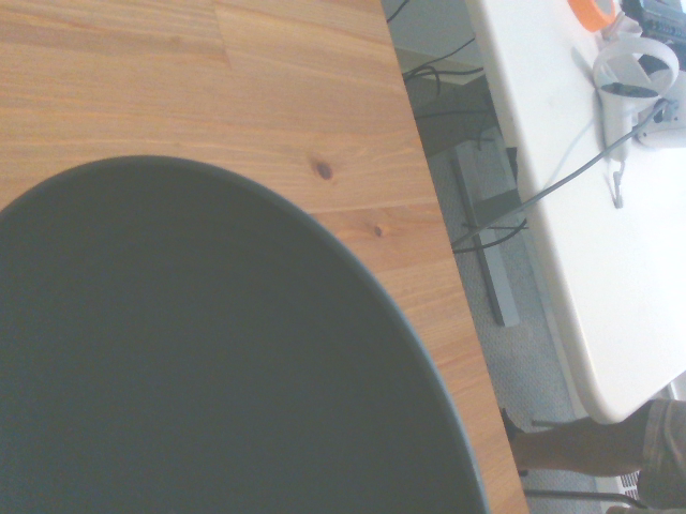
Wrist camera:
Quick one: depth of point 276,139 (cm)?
41.2
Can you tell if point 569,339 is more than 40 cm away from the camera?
Yes
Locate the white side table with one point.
557,215
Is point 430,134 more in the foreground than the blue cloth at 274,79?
Not in view
